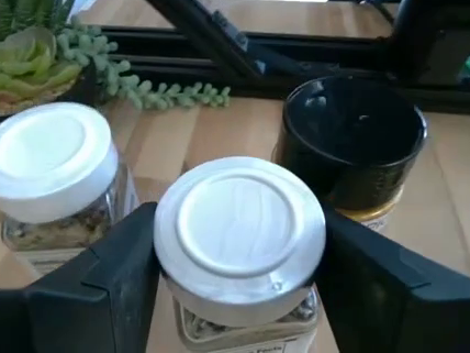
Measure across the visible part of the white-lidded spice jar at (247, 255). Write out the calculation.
True span ~ 3.7 cm
Edge pixels: (157, 255), (321, 255)
Span in pixels = 321 - 157 = 164 px
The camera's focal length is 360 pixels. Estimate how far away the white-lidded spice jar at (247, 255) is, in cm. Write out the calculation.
Distance = focal length * true span / span in pixels = 360 * 3.7 / 164 = 8.1 cm
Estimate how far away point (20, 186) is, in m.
0.109
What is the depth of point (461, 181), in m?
0.228
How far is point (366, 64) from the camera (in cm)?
29.9
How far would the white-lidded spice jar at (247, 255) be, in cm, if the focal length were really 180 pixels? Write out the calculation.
Distance = focal length * true span / span in pixels = 180 * 3.7 / 164 = 4.1 cm
